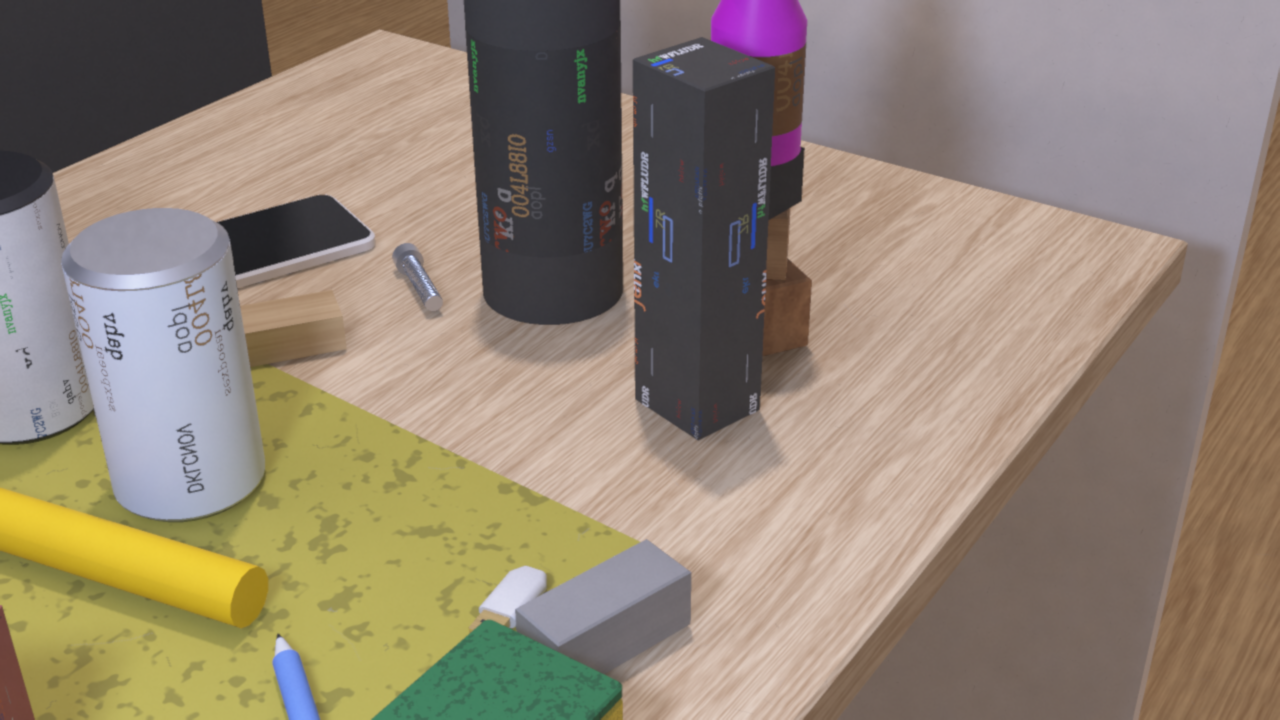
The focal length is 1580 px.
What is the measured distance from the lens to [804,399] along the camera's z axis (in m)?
0.761

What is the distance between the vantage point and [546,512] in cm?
68.6

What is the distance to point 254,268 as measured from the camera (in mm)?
856

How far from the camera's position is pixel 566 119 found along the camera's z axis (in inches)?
29.96

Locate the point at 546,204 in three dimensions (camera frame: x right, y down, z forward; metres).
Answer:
(-0.046, -0.077, 0.783)

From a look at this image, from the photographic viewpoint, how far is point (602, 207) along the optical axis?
31.42 inches

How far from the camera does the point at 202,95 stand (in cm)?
124.2

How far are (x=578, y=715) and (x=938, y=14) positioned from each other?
2.084ft

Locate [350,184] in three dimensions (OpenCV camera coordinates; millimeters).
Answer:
(-176, -107, 962)

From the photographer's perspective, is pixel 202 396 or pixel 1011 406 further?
pixel 1011 406

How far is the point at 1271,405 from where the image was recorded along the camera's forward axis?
2213mm

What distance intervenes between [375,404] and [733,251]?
194mm

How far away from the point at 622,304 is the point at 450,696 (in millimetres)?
335

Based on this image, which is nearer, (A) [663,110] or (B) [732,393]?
(A) [663,110]

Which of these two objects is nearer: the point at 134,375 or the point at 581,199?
the point at 134,375

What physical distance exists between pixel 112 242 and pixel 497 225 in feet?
0.707

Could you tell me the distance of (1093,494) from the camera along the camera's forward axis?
112.2 cm
